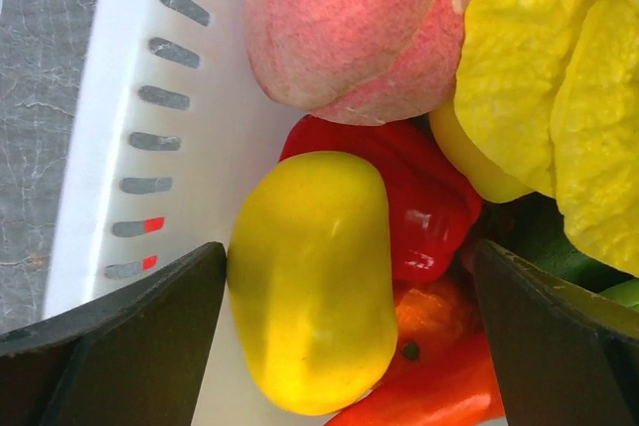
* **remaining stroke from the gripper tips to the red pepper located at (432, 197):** 3 centimetres
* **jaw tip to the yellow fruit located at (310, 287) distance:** 3 centimetres
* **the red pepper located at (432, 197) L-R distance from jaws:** right: 3 centimetres
